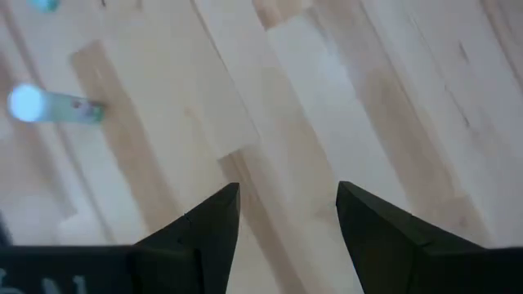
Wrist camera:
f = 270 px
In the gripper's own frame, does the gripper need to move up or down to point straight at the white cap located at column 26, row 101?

up

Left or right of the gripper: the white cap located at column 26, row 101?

left

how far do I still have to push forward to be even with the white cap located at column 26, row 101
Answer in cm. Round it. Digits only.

9

